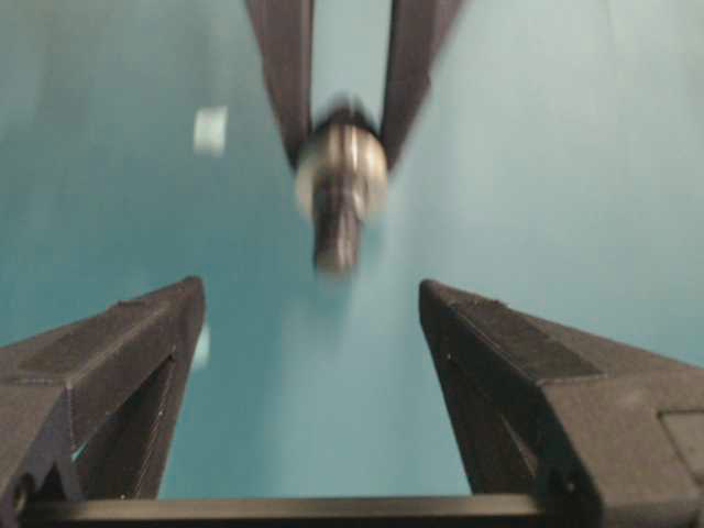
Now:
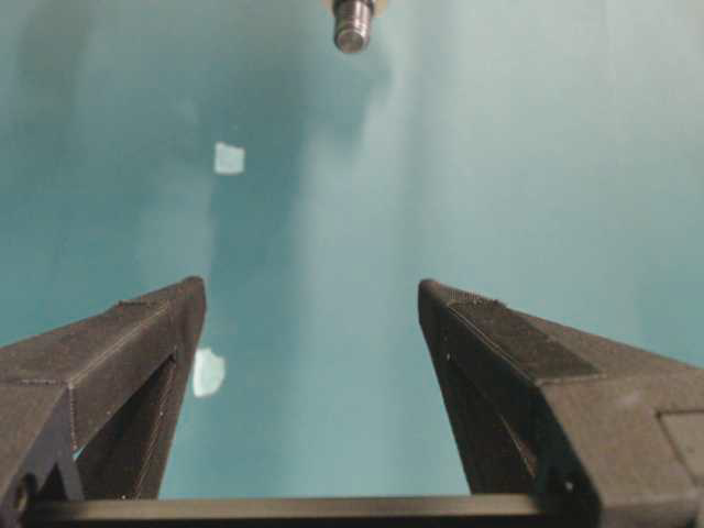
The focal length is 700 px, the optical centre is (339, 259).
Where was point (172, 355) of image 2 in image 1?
on the gripper
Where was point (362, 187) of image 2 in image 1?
[350, 373]
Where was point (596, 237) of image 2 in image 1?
hidden
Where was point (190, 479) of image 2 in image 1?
out of view
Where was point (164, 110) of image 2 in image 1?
[116, 285]
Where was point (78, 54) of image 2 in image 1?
[16, 218]
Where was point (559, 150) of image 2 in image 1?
[578, 316]
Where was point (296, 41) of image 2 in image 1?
[274, 194]
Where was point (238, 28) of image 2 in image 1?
[206, 180]
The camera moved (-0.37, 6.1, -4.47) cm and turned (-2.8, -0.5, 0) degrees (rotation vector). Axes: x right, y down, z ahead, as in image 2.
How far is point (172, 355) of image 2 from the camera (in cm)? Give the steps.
In image 1: it moves with the camera, so can't triangulate
Estimated depth ~ 13.1 cm
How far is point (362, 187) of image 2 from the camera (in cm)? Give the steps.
In image 1: (350, 373)
Lens distortion: small
With the camera's turn undone = (350, 373) rotated by (2.8, 0.5, 0) degrees = (356, 338)
Parallax in y = 338 - 187 = 151 px
Pixels from centre = 338 - 259 = 79 px
Depth = (focal length * move down - pixels from centre * move ahead) / parallax = (700 * 6.1 - 79 * (-4.47)) / 151 = (4270 - (-353.13)) / 151 = 4623.13 / 151 = 30.6 cm
